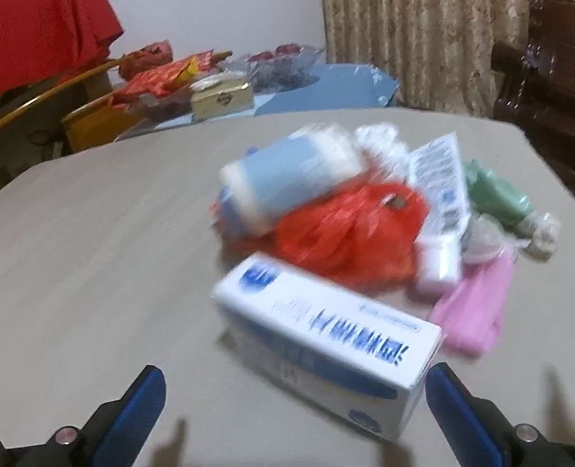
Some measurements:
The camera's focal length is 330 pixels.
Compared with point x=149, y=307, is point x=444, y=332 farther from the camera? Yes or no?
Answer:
No.
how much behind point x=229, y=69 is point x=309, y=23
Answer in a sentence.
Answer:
Relative to the camera, point x=309, y=23 is deeper than point x=229, y=69 by 55.1 inches.
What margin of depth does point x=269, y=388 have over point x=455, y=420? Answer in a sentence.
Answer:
The camera's distance to point x=269, y=388 is greater than its distance to point x=455, y=420 by 3.4 inches.
